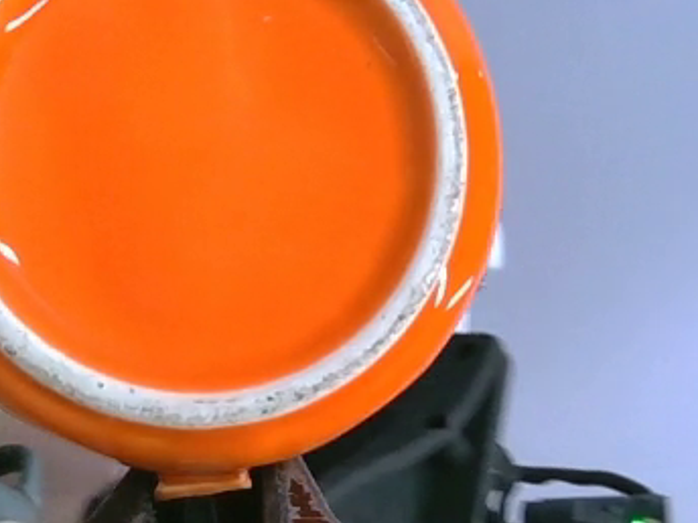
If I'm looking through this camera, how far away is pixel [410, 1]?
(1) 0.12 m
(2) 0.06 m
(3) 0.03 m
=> 1
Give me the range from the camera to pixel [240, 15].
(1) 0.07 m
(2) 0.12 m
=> 2
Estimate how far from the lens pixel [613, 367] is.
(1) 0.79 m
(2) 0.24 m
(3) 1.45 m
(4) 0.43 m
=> 1
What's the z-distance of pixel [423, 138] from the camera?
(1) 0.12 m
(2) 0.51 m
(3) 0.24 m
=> 1
